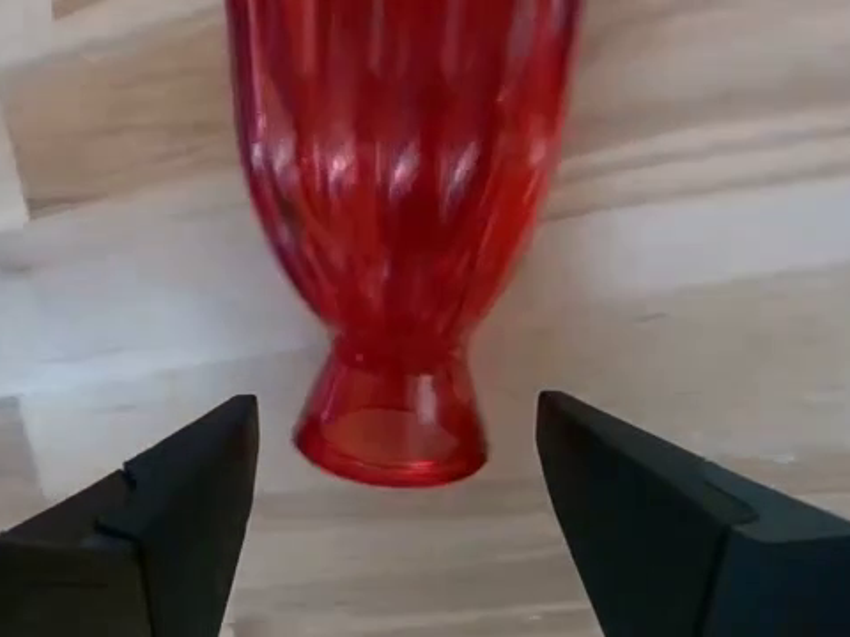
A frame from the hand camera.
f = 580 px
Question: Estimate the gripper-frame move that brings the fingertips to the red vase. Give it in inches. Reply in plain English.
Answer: Seen from the gripper's frame, the fingertips reach the red vase by moving 0.1 in to the left, 2.3 in up and 0.5 in back.

